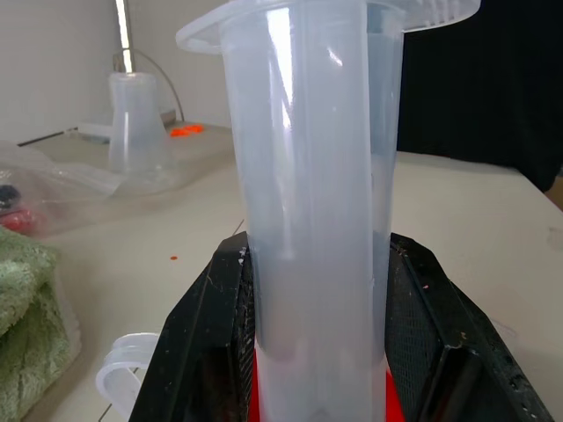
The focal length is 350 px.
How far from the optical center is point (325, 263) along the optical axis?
2.85 inches

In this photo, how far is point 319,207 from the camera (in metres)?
0.070

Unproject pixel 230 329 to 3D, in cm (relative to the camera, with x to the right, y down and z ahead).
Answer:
(-0.9, 2.0, 6.1)

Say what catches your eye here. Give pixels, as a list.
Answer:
- clear barrel (313, 220)

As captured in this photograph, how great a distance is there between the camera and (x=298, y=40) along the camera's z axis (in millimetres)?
64

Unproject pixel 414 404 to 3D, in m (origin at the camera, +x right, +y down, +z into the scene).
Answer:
(0.026, 0.038, 0.067)

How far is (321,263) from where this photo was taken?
73 mm

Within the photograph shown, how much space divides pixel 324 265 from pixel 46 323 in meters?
0.219

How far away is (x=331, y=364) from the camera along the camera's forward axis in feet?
0.261

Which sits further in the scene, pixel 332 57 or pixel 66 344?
pixel 66 344

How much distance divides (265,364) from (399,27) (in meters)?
0.083

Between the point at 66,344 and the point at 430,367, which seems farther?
the point at 66,344

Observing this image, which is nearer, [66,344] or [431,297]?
[431,297]

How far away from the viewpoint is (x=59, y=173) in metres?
0.360

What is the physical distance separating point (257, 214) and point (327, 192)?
0.017 meters

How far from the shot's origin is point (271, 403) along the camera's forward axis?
0.090 m

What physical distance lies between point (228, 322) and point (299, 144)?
0.118 ft

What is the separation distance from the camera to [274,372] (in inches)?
3.41
